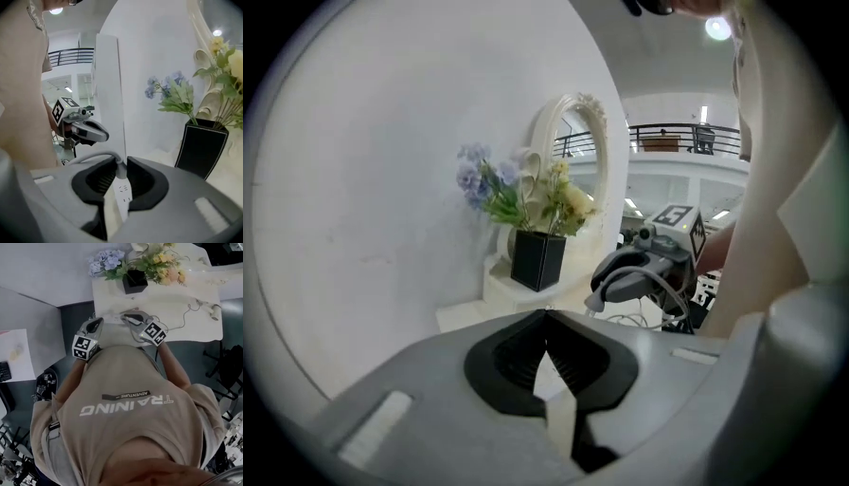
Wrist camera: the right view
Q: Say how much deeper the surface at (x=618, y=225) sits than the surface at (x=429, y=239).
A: About 93.1 cm.
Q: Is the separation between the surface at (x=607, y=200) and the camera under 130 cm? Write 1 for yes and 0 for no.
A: 1
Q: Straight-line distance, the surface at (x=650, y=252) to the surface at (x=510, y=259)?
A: Roughly 30.1 cm in a straight line.
